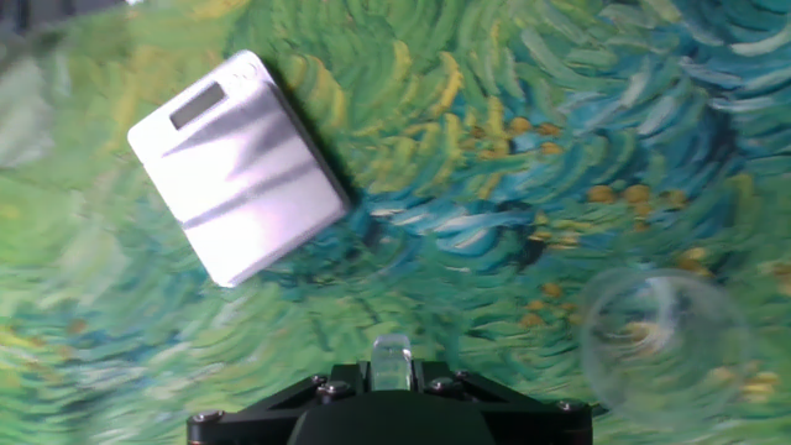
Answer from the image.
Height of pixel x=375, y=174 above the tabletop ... 0.0 centimetres
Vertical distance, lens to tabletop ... 36.5 centimetres
